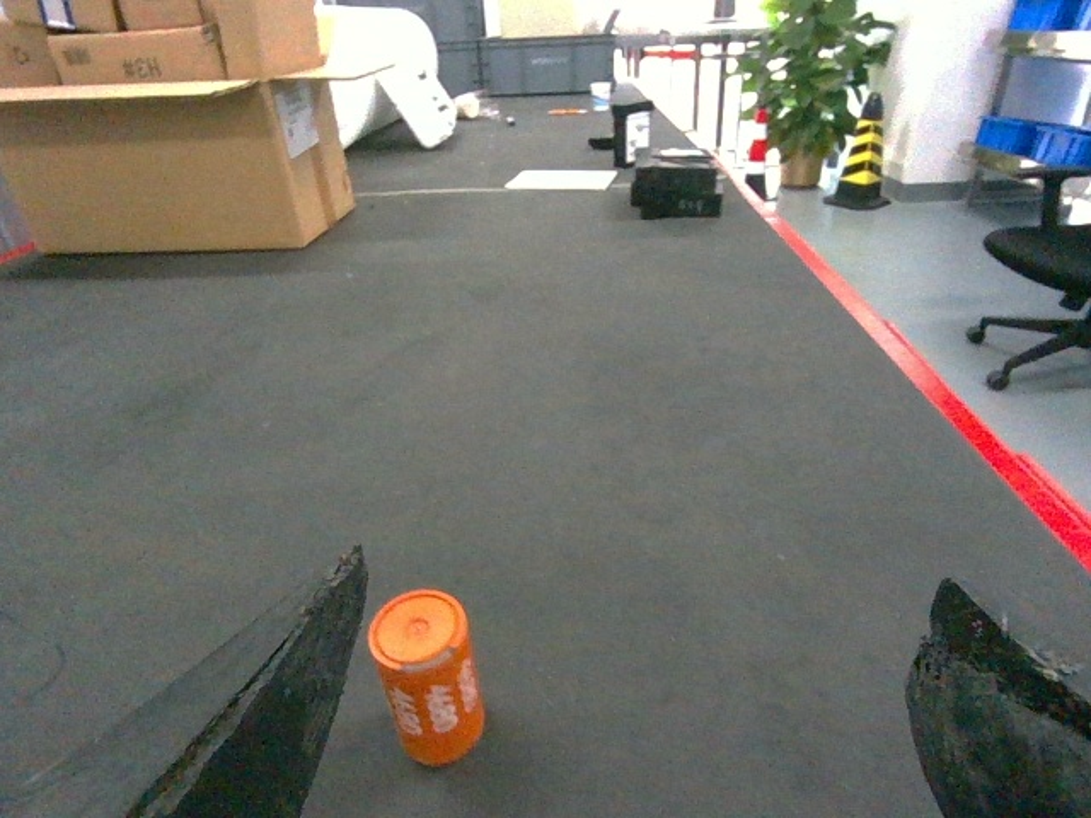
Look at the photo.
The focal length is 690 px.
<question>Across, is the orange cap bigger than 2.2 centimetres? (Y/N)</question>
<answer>Y</answer>
